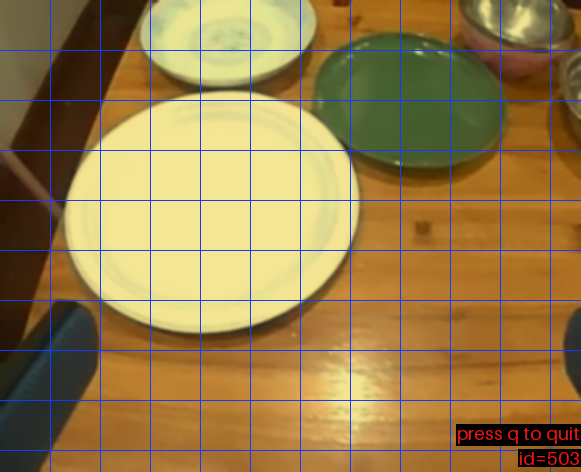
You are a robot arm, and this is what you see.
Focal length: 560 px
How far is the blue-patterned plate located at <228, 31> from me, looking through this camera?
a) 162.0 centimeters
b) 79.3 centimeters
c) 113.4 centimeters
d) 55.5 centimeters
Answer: d
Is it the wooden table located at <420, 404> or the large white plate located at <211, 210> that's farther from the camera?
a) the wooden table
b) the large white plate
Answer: b
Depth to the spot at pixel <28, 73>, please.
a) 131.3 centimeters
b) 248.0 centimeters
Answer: a
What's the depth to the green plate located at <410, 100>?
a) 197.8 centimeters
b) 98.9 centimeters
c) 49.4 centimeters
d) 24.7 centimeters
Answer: c
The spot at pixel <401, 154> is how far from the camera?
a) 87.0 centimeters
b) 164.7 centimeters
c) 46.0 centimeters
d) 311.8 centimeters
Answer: c
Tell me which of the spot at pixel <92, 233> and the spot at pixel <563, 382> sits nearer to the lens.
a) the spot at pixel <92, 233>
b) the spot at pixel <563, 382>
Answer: b
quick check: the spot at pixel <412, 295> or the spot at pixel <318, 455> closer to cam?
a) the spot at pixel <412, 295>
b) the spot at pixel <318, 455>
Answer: b
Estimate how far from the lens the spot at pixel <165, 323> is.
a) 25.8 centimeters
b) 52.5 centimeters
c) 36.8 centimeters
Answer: c
